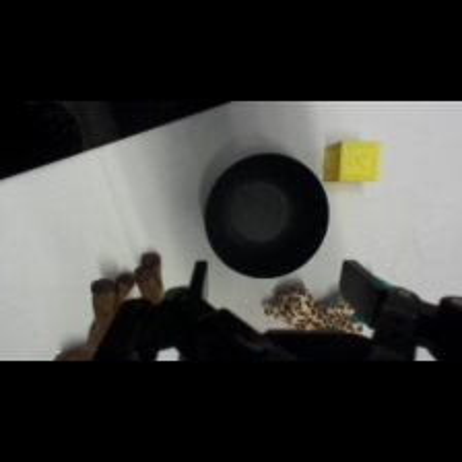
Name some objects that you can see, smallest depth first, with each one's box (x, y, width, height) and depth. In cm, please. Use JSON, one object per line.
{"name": "brown plush toy", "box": [56, 254, 107, 107], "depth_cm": 35.6}
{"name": "yellow cube", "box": [324, 142, 58, 40], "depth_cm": 35.7}
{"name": "spotted plush toy", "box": [266, 287, 97, 47], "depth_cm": 38.0}
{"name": "black bowl", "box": [206, 155, 124, 123], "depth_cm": 40.8}

